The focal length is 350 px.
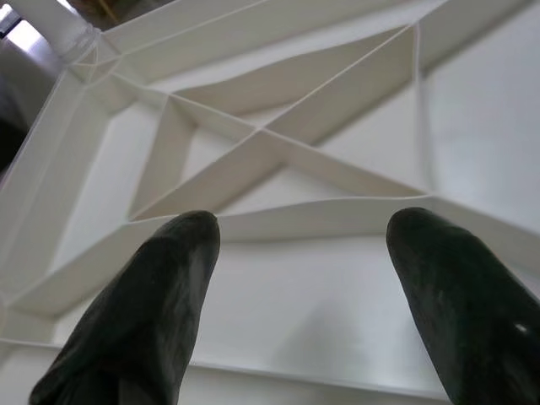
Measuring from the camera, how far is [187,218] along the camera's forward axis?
0.094 metres

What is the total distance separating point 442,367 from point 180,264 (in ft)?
0.190

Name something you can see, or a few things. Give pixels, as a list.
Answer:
- ribs (279, 147)

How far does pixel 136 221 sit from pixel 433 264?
0.493 ft

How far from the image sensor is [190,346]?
7.5 centimetres

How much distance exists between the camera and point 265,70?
205mm

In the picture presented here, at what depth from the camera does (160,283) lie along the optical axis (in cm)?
6.3

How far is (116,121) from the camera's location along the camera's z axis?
306 millimetres

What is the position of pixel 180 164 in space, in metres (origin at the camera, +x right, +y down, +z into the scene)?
(-0.062, -0.023, 0.225)

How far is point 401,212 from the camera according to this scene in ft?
0.325

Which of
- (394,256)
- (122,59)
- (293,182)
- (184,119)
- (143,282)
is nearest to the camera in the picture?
(143,282)

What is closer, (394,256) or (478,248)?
(478,248)

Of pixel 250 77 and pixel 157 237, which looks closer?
pixel 157 237

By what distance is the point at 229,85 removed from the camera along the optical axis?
0.713ft

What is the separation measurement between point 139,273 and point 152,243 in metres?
0.011

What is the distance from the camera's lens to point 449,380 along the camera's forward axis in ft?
0.223

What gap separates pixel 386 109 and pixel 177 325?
0.153m

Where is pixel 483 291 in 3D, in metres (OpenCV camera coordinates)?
(0.036, 0.016, 0.060)
